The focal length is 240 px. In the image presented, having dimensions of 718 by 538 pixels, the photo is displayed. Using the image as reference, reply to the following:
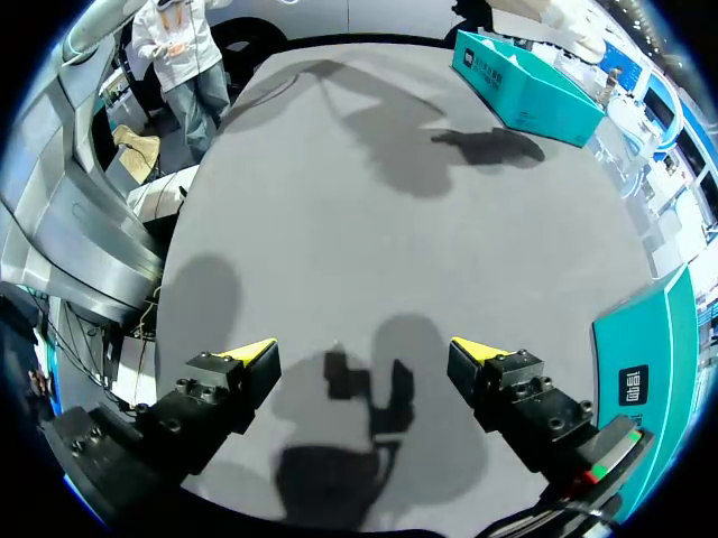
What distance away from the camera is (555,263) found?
25.4 cm

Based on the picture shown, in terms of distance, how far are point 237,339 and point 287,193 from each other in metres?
0.198

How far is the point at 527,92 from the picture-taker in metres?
0.293

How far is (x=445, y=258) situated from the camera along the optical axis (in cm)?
26.1

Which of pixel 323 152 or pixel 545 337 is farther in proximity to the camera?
pixel 323 152

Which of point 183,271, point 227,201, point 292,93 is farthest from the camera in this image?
point 292,93

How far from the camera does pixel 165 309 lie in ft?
0.768

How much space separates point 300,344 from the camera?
22.4 cm

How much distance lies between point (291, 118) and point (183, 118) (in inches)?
38.45

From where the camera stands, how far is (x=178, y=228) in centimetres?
28.8

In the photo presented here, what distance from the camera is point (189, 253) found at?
0.269 meters

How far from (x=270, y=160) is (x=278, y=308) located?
0.236m

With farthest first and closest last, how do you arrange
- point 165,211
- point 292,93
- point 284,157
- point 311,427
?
point 165,211, point 292,93, point 284,157, point 311,427

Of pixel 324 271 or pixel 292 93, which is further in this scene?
pixel 292 93

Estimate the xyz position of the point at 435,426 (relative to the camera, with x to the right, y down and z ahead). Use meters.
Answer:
(0.071, 0.168, 0.185)

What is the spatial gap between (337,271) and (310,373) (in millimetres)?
112

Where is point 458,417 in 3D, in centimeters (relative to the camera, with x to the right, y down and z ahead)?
(9.6, 16.2, 18.8)

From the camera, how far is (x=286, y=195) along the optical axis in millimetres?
303

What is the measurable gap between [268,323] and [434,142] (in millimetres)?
356

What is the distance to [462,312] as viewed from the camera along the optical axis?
0.235m

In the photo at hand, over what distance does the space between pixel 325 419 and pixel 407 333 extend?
121mm

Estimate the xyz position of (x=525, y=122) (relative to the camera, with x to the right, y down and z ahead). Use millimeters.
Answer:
(344, -288, 358)
